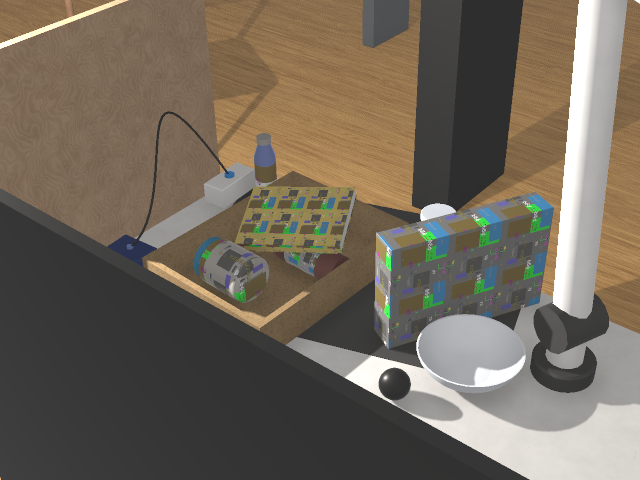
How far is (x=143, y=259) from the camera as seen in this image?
1.651 meters

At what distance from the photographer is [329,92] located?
4187 mm

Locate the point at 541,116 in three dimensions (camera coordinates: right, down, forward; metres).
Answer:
(0.959, -0.535, 3.956)

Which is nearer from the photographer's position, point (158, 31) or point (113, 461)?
point (113, 461)

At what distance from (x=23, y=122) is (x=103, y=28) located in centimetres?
23.7

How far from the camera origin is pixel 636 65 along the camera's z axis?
14.313 ft

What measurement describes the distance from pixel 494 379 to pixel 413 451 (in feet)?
2.074

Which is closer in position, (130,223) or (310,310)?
(310,310)

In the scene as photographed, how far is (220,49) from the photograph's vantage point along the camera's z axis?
181.54 inches

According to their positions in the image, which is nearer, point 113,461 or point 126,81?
point 113,461

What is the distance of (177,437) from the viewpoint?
119.9 cm

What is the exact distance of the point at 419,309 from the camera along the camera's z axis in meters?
1.528

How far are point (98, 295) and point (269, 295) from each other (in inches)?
21.62

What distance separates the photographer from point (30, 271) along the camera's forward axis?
4.123 ft

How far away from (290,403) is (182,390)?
0.665 feet

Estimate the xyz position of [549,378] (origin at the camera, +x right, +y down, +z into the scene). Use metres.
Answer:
(0.364, 0.220, 1.450)

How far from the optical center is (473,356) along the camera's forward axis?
152.6cm
